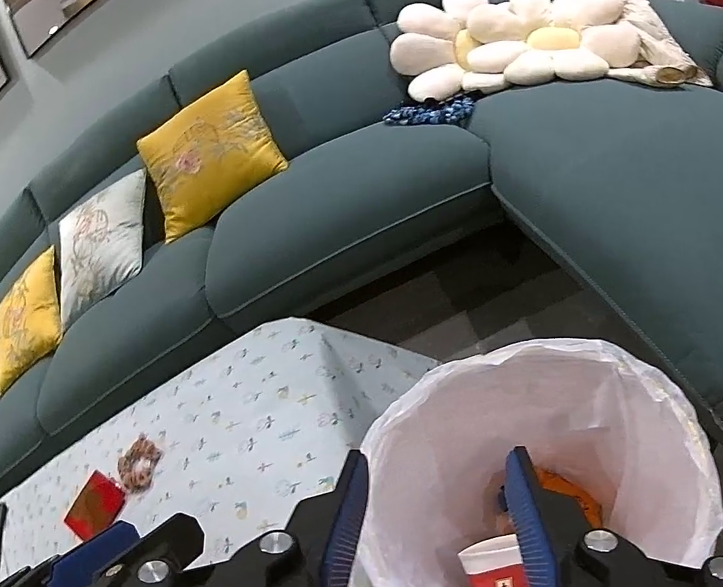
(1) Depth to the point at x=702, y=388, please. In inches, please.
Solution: 13.9 in.
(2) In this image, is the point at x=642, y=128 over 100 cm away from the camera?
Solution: No.
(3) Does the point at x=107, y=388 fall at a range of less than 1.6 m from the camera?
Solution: Yes.
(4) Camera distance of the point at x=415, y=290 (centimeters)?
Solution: 119.3 cm.
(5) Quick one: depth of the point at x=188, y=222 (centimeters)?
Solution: 118.7 cm.
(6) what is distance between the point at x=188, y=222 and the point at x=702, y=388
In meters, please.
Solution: 1.269 m.
